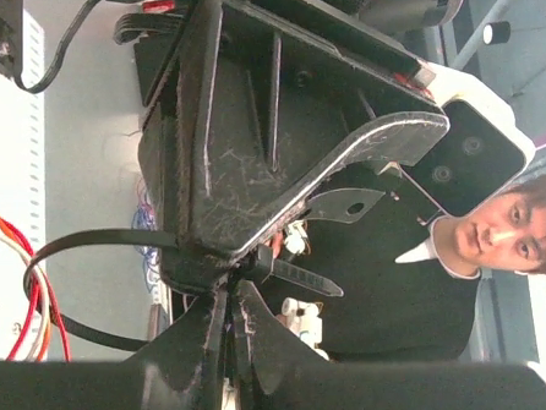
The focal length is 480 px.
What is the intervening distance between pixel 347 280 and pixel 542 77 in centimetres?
326.1

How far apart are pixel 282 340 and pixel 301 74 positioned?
0.325ft

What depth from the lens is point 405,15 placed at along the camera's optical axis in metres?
0.24

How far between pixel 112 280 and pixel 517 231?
64.2 cm

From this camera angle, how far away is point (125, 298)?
0.59 meters

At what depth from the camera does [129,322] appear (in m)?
0.60

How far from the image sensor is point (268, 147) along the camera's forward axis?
13.6 centimetres

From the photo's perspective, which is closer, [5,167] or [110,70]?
[5,167]

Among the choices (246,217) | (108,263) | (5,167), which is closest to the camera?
(246,217)

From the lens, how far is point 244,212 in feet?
0.39

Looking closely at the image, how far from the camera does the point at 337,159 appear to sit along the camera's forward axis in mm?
146

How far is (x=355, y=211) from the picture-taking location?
208mm

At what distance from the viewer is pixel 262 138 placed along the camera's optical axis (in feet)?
0.46

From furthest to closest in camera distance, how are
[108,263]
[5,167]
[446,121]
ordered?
[108,263] > [5,167] > [446,121]

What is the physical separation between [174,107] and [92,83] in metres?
0.45

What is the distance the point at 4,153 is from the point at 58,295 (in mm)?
138

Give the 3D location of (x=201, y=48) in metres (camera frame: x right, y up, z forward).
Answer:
(-0.020, 0.044, 0.134)

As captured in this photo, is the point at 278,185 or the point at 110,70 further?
the point at 110,70

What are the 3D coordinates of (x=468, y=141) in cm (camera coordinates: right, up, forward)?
(8.3, 2.7, 21.4)

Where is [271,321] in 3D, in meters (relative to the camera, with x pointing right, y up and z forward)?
(0.000, -0.025, 0.101)

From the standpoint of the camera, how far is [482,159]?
21.4 centimetres
